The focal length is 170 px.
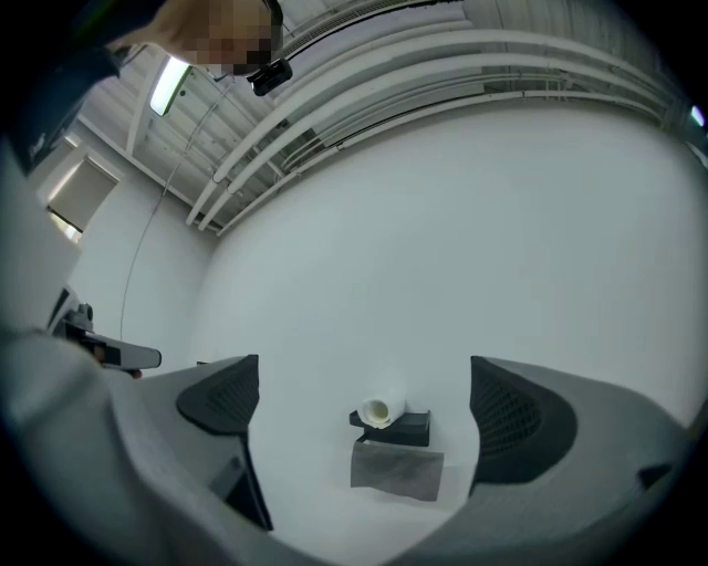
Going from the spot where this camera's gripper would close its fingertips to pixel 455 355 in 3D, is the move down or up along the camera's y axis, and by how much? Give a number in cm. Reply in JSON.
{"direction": "down", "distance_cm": 12.2}

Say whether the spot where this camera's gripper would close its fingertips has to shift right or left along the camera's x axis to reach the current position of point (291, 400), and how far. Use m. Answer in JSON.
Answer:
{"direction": "left", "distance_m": 0.209}

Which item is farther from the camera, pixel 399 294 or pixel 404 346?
pixel 399 294

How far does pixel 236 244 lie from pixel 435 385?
1677 mm

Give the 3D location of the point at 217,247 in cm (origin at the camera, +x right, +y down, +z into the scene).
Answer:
(-167.8, -39.4, 166.6)

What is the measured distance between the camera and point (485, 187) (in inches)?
17.58

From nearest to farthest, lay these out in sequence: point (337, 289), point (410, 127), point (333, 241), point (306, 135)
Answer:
point (337, 289) → point (333, 241) → point (410, 127) → point (306, 135)

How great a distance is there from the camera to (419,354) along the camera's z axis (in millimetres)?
369

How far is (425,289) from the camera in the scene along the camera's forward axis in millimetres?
427

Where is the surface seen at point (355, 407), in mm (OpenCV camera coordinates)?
(-1, 339, 379)

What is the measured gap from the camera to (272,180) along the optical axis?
4.795 feet

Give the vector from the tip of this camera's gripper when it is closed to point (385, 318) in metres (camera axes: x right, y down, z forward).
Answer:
(0.088, 0.055, 0.340)

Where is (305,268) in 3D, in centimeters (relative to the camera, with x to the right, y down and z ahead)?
(-21.2, -4.9, 68.9)

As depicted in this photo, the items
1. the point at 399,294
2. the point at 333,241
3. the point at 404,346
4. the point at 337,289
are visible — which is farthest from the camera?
the point at 333,241

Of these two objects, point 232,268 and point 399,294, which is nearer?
point 399,294

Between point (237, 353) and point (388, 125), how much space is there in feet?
4.96

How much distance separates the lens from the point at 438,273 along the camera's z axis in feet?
1.40

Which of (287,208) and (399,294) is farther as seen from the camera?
(287,208)

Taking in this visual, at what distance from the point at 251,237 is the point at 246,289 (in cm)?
50.3

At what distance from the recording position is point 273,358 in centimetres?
57.8

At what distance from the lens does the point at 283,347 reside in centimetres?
57.4

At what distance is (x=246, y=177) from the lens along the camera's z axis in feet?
3.45

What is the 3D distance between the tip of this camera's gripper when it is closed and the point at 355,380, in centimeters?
37.8

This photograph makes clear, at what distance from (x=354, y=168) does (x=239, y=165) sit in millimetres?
1130

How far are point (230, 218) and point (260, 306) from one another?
5.808ft

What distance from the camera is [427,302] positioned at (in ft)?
1.35

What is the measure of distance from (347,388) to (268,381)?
359mm
